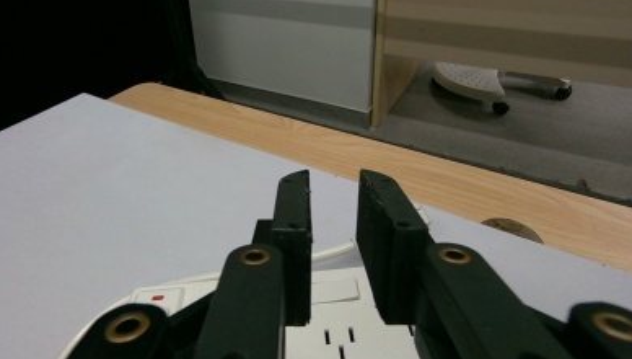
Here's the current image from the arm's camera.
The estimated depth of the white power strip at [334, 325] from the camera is 18.9 centimeters.
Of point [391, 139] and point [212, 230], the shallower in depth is point [212, 230].
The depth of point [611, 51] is 109.6 centimeters.
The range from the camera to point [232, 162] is 35.0 centimeters.
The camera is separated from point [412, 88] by 183.3 centimeters.
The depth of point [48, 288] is 24.3 centimeters.
